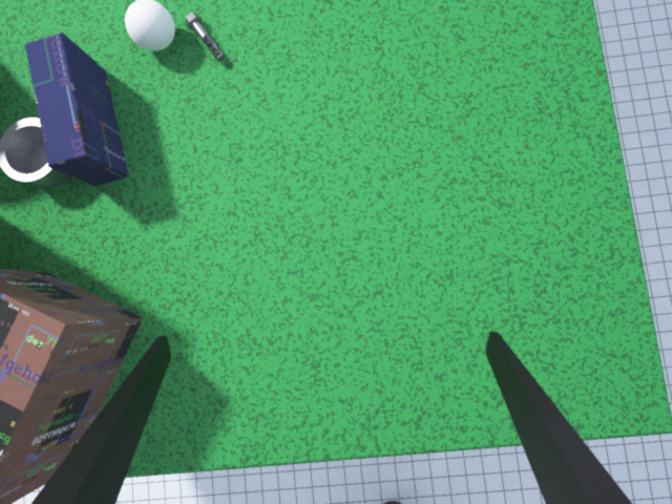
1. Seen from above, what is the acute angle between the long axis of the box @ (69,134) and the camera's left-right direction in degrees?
around 75 degrees
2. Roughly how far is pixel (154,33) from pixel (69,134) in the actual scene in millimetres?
around 83 mm
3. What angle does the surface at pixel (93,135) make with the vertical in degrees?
around 0 degrees
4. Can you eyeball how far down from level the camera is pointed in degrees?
around 82 degrees
